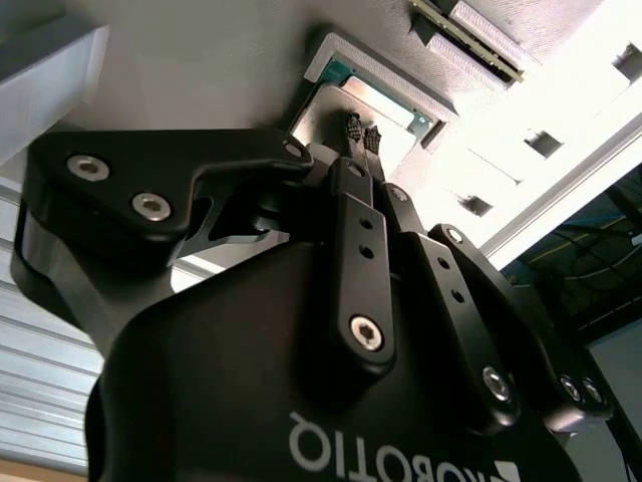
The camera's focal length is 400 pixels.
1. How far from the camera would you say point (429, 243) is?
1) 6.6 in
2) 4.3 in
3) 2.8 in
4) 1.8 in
2
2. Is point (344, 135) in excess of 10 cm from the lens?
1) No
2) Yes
2
